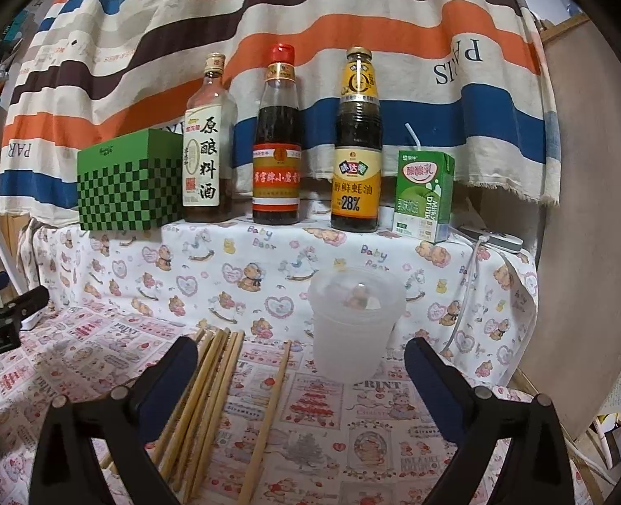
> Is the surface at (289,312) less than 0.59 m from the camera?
yes
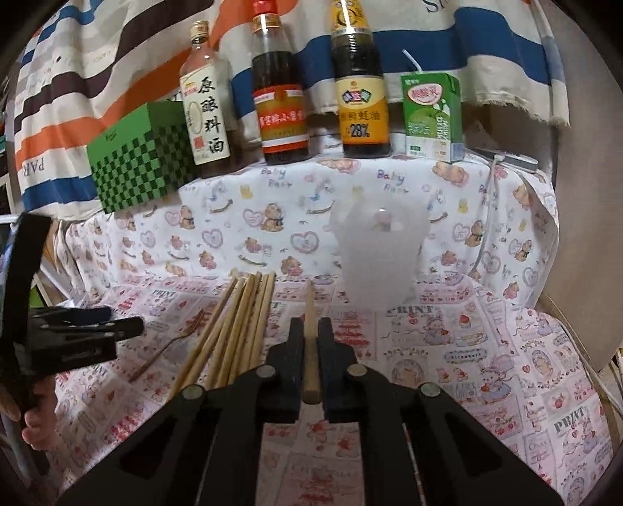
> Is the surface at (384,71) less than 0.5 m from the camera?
yes
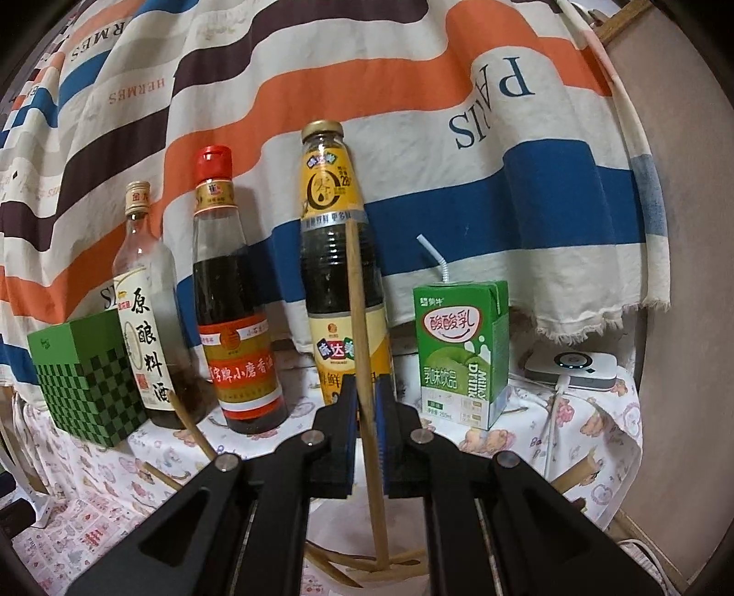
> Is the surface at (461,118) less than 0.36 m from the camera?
yes
